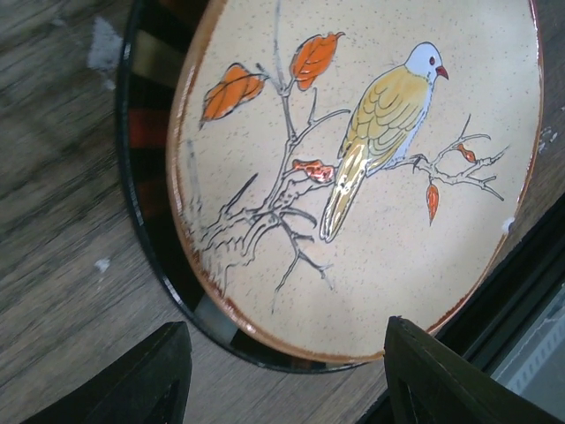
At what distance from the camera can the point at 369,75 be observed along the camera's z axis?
0.147 metres

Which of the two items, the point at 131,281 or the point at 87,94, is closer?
the point at 87,94

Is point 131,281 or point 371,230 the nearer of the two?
point 131,281

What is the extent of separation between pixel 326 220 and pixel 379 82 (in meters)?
0.064

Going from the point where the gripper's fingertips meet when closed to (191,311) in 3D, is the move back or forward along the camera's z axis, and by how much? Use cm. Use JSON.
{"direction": "forward", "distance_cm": 2.8}

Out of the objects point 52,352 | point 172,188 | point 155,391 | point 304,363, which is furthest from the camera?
point 304,363

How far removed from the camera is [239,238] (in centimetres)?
12.8

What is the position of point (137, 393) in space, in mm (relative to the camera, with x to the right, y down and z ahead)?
(-28, 33, 63)

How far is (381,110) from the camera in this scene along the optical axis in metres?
0.154

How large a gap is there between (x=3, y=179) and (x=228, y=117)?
0.076 m

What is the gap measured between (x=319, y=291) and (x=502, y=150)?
134 millimetres

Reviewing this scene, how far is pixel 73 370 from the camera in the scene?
0.137 metres

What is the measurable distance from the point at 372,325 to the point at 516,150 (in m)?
0.128

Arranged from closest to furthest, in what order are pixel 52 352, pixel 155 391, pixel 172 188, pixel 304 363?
pixel 155 391, pixel 172 188, pixel 52 352, pixel 304 363

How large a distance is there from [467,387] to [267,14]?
11.7 centimetres

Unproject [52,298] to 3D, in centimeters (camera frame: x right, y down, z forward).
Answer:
(-8.7, 3.1, 12.7)

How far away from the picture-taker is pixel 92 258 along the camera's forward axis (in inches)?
5.14

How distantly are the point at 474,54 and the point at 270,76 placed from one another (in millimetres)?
114

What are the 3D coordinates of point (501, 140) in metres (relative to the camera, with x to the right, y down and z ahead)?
(0.121, -0.042, 0.192)

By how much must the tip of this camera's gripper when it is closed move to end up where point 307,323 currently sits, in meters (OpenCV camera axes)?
(0.009, 0.011, 0.052)

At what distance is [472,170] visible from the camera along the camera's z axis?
7.60 inches

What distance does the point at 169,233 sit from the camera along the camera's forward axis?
113 mm

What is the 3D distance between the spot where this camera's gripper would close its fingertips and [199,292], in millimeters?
43

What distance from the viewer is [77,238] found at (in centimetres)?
12.6

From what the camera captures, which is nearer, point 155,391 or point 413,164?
point 155,391

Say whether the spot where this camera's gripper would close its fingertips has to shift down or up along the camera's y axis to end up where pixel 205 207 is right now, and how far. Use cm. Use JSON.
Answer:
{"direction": "up", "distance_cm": 3.7}

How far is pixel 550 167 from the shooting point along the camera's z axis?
28.0 centimetres
